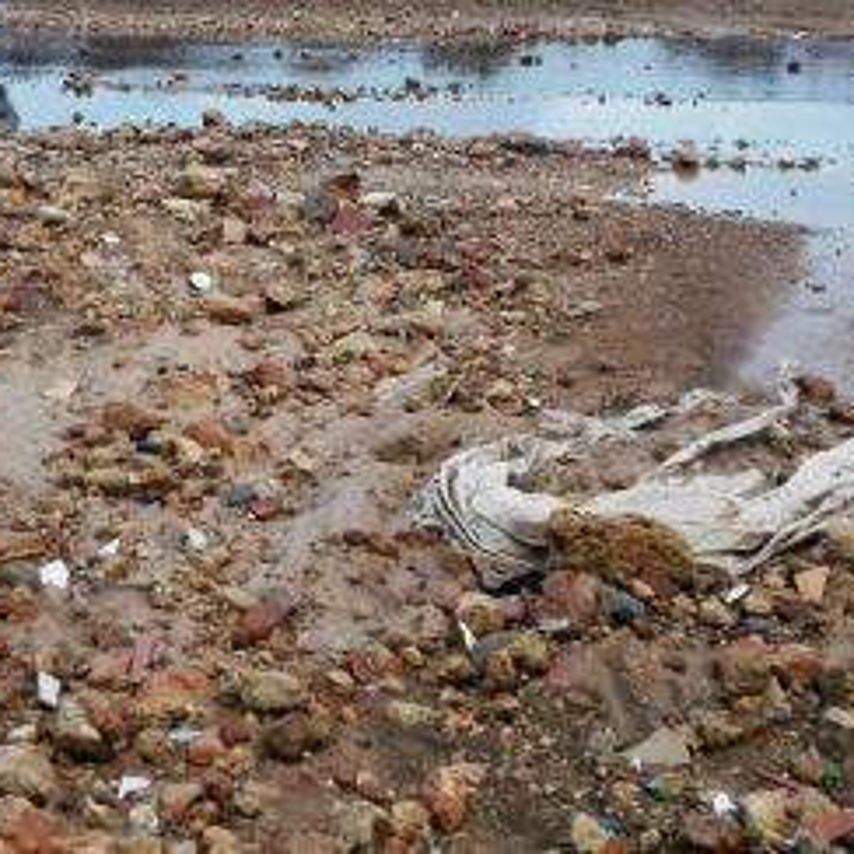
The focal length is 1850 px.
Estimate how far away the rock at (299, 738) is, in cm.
416.0
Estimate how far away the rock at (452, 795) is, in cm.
397.3
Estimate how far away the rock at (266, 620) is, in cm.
465.6
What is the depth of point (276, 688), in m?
4.309
